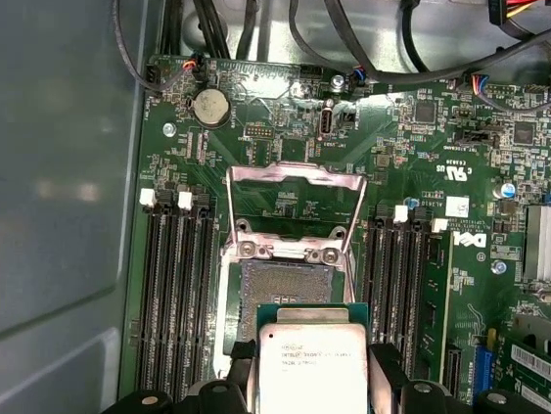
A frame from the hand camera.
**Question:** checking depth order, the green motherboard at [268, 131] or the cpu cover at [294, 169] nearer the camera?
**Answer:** The cpu cover

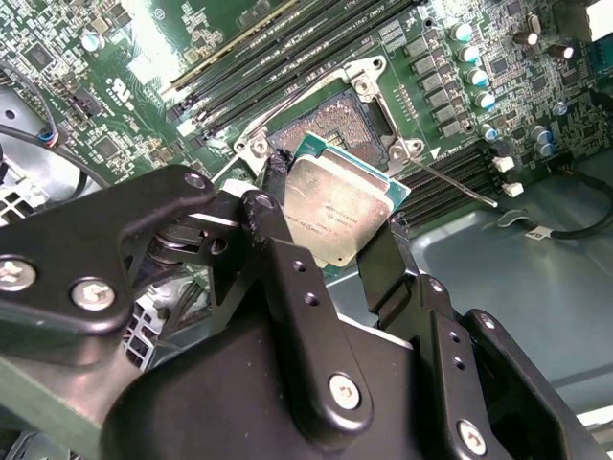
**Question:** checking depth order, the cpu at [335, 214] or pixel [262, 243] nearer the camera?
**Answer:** Pixel [262, 243]

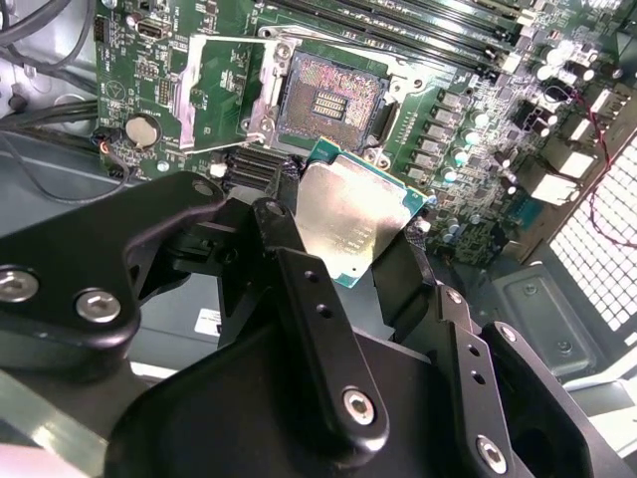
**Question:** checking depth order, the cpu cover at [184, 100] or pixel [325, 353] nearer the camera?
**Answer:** Pixel [325, 353]

